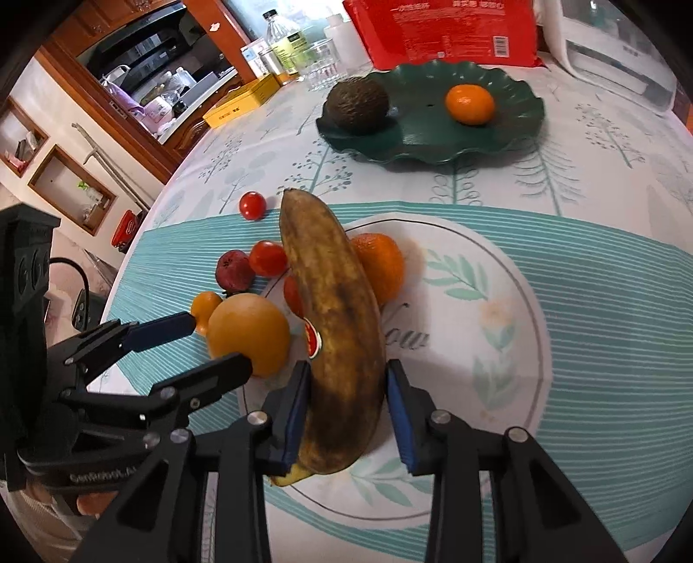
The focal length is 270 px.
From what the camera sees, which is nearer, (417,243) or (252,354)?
(252,354)

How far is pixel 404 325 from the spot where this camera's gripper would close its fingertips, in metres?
0.043

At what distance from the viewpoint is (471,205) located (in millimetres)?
164

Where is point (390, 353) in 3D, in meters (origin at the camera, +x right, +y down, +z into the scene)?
(0.024, 0.031, 0.147)

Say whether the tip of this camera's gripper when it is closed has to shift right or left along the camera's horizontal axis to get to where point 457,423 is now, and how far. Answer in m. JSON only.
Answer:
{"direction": "right", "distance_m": 0.034}

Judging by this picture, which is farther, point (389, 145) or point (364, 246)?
point (389, 145)

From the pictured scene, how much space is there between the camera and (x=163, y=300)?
10.28 inches

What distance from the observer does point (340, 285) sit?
0.108m

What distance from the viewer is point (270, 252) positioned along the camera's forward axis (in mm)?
185

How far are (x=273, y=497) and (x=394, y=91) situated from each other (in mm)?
422

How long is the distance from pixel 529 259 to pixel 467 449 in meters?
0.127

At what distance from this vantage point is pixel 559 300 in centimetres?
11.9

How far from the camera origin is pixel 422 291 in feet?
0.505

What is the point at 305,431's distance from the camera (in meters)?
0.107

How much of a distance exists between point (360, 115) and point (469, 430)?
24.6cm

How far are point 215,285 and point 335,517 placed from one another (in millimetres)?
216

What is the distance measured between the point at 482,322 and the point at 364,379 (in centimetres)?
7.8

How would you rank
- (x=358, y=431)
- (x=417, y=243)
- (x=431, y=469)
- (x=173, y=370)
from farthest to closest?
(x=173, y=370) → (x=417, y=243) → (x=358, y=431) → (x=431, y=469)

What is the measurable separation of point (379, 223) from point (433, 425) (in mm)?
147

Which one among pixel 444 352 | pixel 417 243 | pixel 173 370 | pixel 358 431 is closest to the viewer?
pixel 358 431

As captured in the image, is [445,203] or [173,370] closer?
[445,203]

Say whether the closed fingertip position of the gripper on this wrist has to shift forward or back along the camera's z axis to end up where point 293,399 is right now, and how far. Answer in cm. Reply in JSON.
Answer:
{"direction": "back", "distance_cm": 4.0}

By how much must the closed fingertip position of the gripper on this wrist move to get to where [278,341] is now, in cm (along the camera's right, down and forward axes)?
(-4.0, -1.2, 1.6)

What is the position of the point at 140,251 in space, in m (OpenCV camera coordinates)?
(-0.370, -0.083, 0.362)

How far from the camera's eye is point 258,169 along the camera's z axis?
290mm

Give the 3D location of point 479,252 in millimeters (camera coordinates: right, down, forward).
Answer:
(83, -28, 150)

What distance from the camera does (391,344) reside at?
0.487ft
